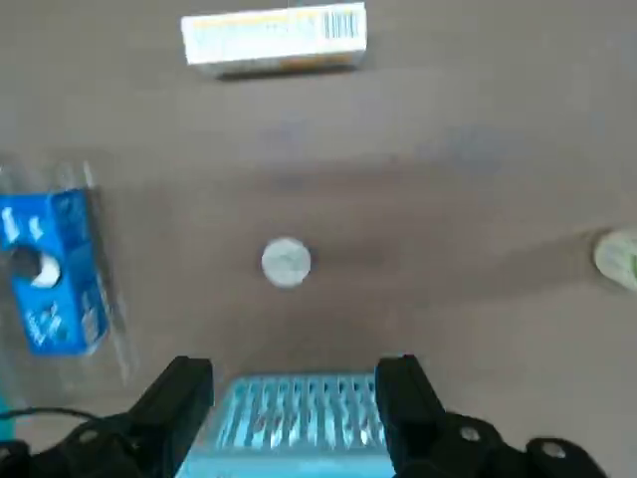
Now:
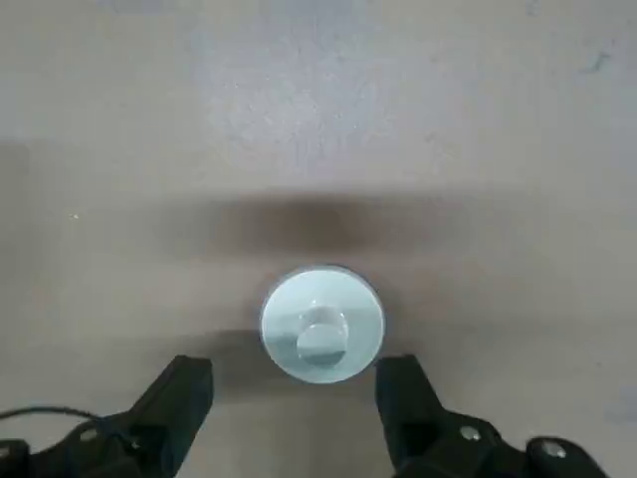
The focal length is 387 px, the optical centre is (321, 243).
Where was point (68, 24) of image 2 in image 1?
[188, 145]
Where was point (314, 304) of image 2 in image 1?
[284, 253]
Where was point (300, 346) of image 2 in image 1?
[278, 269]
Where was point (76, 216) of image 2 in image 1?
[188, 218]
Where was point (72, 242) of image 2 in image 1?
[186, 228]
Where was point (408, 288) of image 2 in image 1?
[322, 247]
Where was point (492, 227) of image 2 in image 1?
[355, 223]
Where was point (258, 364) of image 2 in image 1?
[262, 278]
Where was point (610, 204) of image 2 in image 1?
[401, 214]
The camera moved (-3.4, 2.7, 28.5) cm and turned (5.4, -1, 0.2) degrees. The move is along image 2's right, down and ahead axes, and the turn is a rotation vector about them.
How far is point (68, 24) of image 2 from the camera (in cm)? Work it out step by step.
Match in image 1: (188, 145)
Lens distortion: small
Corrected for the turn = (188, 145) rotated by (-5.4, 1, -0.2) degrees = (198, 184)
Disparity in y = 184 - 24 = 160 px
Pixels from centre = 184 - 243 = -59 px
Depth = (focal length · move down - pixels from centre · move ahead) / disparity = (387 · 2.7 - (-59) · 28.5) / 160 = (1044.9 - (-1681.5)) / 160 = 2726.4 / 160 = 17.0 cm
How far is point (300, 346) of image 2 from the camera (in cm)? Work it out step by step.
Match in image 1: (278, 269)
Lens distortion: small
Corrected for the turn = (278, 269) rotated by (-5.4, 1, -0.2) degrees = (285, 306)
Disparity in y = 306 - 346 = -40 px
Pixels from centre = 306 - 243 = 63 px
Depth = (focal length · move down - pixels from centre · move ahead) / disparity = (387 · 2.7 - 63 · 28.5) / (-40) = (1044.9 - 1795.5) / (-40) = -750.6 / (-40) = 18.8 cm
